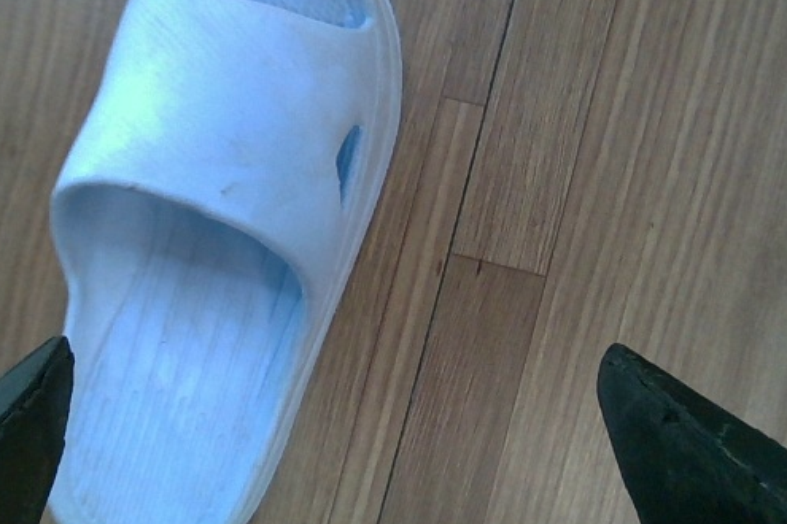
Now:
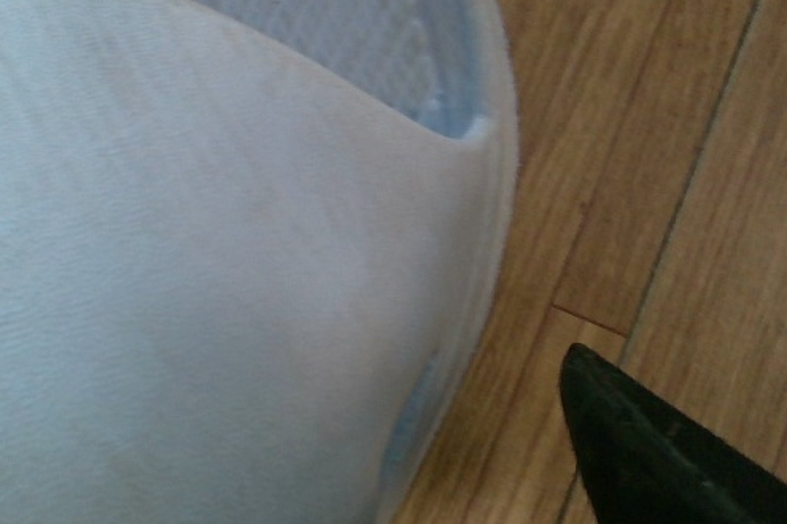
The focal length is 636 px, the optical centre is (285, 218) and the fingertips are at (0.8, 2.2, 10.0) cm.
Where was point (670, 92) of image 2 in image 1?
out of view
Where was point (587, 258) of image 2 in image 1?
[458, 69]
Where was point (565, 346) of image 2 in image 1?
[452, 116]
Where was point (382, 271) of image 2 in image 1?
[320, 82]
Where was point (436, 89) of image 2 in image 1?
[348, 10]
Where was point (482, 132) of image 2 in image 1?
[369, 24]
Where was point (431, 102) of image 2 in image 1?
[348, 16]
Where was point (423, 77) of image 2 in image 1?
[341, 5]
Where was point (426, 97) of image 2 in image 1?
[345, 15]
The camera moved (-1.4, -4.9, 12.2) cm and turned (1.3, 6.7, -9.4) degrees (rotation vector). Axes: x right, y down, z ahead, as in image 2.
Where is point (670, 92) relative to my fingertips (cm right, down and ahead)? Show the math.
Same point in image 1: out of view, so can't triangulate
Depth by eye ≈ 12.5 cm
Right of the camera = (x − centre x) × depth ÷ focal length = (670 − 285) × 12.5 ÷ 636 = 7.6 cm
Down from the camera = (y − centre y) × depth ÷ focal length = (92 − 218) × 12.5 ÷ 636 = -2.5 cm
From the fingertips = (right, down, depth) − fingertips = (7.6, -2.5, 12.5) − (0.8, 2.2, 10.0) = (6.8, -4.7, 2.5) cm
Would the fingertips close on that exact spot? no
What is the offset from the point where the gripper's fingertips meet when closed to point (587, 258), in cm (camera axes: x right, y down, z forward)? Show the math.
Same point in image 1: (458, 69)
Lens distortion: small
Corrected for the turn = (458, 69) rotated by (-1.3, -6.7, 9.4) degrees = (400, 111)
Disparity in x = 400 − 587 = -187 px
Pixels from centre = 400 − 285 = 115 px
Depth = (focal length × move right − pixels from centre × move ahead) ÷ disparity = (636 × (-1.4) − 115 × 12.2) ÷ (-187) = (-890.4 − 1403) ÷ (-187) = -2293.4 ÷ (-187) = 12.3 cm
Right of the camera = (x − centre x) × depth ÷ focal length = (587 − 285) × 12.3 ÷ 636 = 5.8 cm
Down from the camera = (y − centre y) × depth ÷ focal length = (258 − 218) × 12.3 ÷ 636 = 0.8 cm
From the fingertips = (right, down, depth) − fingertips = (5.8, 0.8, 12.3) − (0.8, 2.2, 10.0) = (5.0, -1.4, 2.3) cm
Would the fingertips close on that exact spot? no
